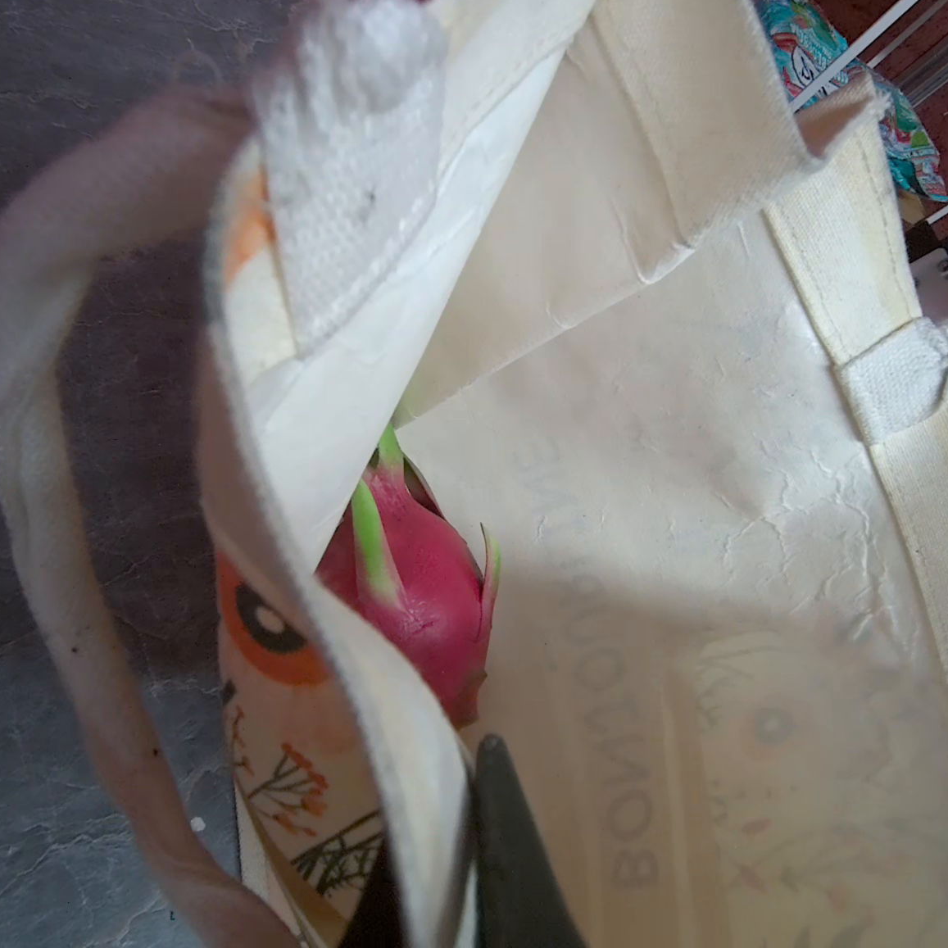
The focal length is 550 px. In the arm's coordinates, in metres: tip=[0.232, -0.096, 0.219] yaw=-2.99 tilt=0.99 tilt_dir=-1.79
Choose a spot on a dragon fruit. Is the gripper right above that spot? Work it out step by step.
Dragon fruit: at (397, 564)
Where the gripper would land: (236, 744)
Error right in the picture ≈ 0.037 m
Error up in the picture ≈ 0.064 m
Picture right, in the arm's axes = (cos(yaw), sin(yaw)) = (cos(-2.99), sin(-2.99)) = (-0.989, -0.151)
Picture up, in the arm's axes = (-sin(yaw), cos(yaw)) = (0.151, -0.989)
Move = error right × picture right + error up × picture up = 0.037 × (-0.989, -0.151) + 0.064 × (0.151, -0.989) = (-0.027, -0.069) m
New position = tip + move = (0.232, -0.096) + (-0.027, -0.069) = (0.205, -0.165) m
Distance to move = √((-0.027)² + (-0.069)²) = 0.074 m
Lined up (within 0.02 m)? 0.074 ≥ 0.02, so no
